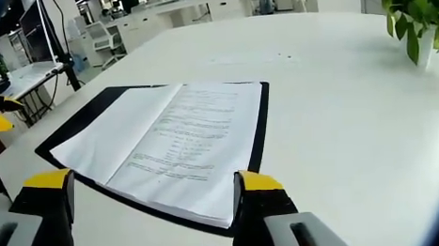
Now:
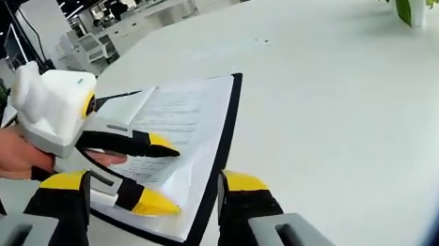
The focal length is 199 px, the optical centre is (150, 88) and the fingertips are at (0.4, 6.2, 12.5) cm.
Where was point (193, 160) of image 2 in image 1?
[230, 154]
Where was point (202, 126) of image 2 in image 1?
[236, 125]
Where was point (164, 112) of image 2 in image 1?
[196, 108]
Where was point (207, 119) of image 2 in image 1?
[240, 119]
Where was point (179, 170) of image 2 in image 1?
[217, 162]
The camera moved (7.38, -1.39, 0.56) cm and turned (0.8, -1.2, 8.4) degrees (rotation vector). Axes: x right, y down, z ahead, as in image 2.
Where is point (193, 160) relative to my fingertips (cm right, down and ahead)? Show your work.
Match in image 1: (230, 154)
Lens distortion: too large to triangulate
Depth ≈ 23.4 cm
Right of the camera ≈ 5.3 cm
Down from the camera ≈ 8.9 cm
From the fingertips = (right, down, depth) - fingertips = (5.3, 8.9, 23.4) - (0.4, 6.2, 12.5) = (4.9, 2.7, 10.9) cm
Between the fingers? no
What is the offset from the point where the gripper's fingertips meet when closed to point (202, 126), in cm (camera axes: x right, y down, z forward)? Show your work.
Match in image 1: (236, 125)
Lens distortion: too large to triangulate
Depth ≈ 28.5 cm
Right of the camera ≈ 7.7 cm
Down from the camera ≈ 5.6 cm
From the fingertips = (right, down, depth) - fingertips = (7.7, 5.6, 28.5) - (0.4, 6.2, 12.5) = (7.3, -0.6, 16.0) cm
Between the fingers? no
